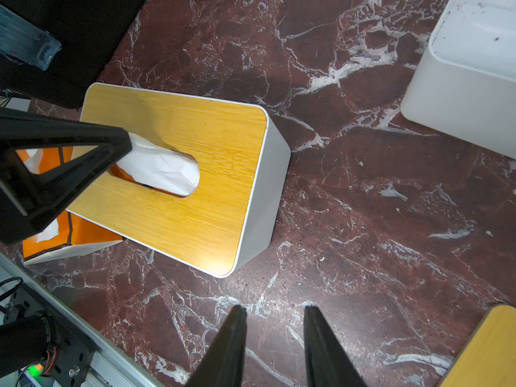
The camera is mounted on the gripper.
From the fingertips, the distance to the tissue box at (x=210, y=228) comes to 0.098 m.
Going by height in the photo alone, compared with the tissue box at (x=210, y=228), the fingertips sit lower.
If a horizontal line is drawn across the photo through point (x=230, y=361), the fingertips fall above it.
